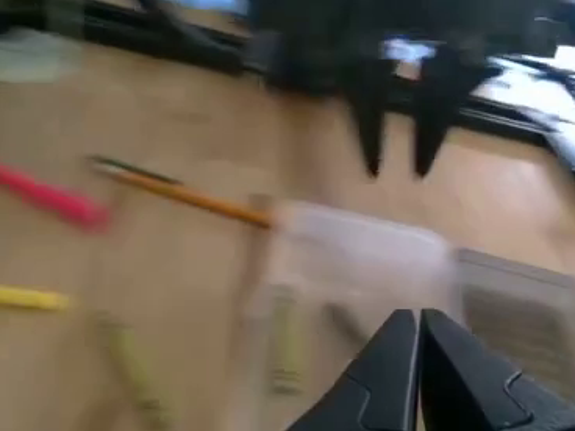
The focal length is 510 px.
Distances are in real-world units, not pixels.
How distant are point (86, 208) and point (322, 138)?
254mm

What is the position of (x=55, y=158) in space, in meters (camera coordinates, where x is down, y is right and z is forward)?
(-0.044, -0.182, 0.441)

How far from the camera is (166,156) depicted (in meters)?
0.47

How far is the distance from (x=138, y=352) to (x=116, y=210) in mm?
132

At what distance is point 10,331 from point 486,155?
0.52 meters

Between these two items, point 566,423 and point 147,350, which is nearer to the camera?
point 566,423

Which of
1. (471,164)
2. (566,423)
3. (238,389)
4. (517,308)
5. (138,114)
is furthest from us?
(471,164)

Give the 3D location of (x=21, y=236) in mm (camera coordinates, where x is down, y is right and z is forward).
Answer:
(15, -175, 369)

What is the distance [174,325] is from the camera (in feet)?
1.09

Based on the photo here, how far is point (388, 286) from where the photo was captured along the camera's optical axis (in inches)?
15.65

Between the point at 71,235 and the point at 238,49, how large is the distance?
13.62 inches

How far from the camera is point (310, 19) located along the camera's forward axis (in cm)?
23.8

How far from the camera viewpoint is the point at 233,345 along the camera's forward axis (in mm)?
328

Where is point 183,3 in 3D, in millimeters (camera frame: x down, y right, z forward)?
(-283, -134, 723)

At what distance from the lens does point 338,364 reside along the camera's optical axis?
0.33m

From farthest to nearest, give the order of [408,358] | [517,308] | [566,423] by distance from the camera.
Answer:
1. [517,308]
2. [408,358]
3. [566,423]

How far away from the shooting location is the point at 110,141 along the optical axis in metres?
0.47

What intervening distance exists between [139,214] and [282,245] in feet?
0.36

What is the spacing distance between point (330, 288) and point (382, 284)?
4.5 cm

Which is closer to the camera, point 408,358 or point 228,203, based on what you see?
point 408,358

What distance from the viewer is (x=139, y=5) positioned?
586mm

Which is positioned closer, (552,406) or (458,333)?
(552,406)

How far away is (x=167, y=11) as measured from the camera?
594 mm
